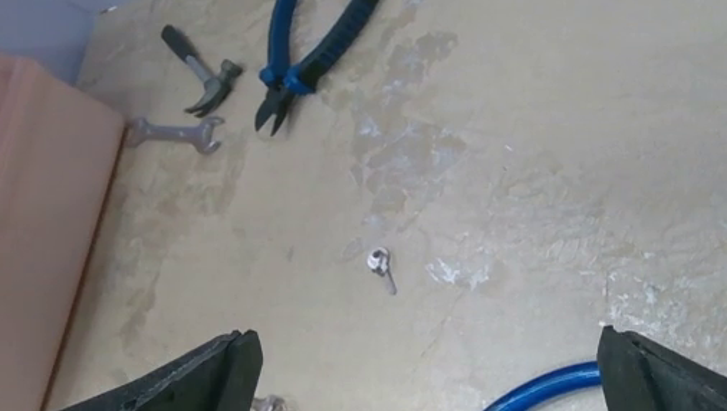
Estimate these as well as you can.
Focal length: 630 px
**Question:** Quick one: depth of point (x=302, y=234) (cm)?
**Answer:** 46.8

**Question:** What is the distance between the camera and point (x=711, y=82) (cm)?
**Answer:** 29.9

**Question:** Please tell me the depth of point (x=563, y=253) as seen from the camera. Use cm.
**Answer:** 32.6

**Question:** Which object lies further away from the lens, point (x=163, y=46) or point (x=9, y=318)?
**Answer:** point (x=163, y=46)

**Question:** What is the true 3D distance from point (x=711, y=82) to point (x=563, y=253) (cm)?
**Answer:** 11.6

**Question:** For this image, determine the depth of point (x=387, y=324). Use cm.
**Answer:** 39.2

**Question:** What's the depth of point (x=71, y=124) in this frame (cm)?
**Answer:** 65.1

